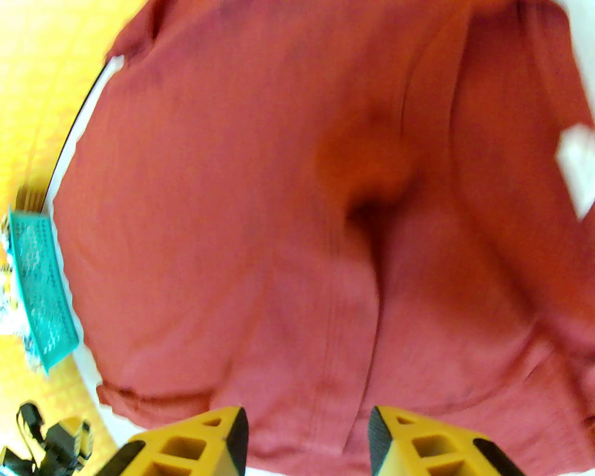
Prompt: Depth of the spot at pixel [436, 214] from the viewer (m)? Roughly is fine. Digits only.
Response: 0.12

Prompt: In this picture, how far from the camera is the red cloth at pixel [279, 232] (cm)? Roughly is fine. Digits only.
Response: 16

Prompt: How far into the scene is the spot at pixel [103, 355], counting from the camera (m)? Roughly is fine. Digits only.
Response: 0.36

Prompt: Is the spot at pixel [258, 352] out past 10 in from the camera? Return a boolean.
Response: False

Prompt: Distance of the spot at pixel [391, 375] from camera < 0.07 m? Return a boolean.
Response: False

